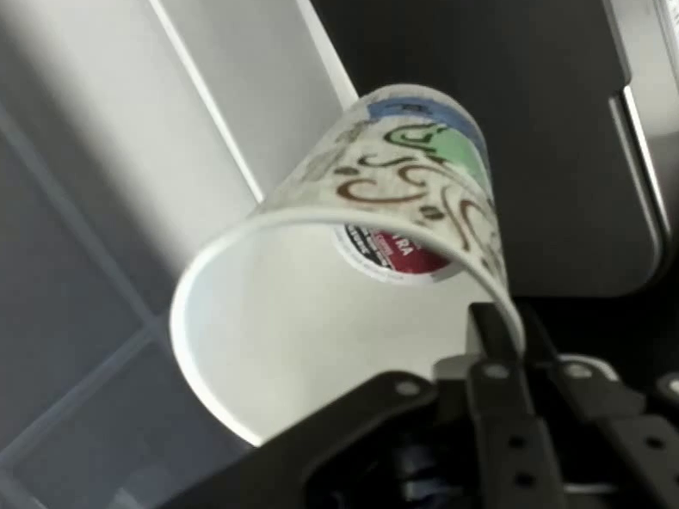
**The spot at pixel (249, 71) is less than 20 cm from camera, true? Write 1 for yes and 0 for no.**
0

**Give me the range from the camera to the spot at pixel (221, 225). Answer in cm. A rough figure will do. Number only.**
38

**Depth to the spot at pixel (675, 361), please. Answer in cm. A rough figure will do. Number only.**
24

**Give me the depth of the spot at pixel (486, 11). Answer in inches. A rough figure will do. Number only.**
9

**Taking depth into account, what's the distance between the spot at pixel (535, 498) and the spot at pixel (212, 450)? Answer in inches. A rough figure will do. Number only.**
13

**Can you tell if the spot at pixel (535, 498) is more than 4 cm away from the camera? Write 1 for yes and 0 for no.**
1

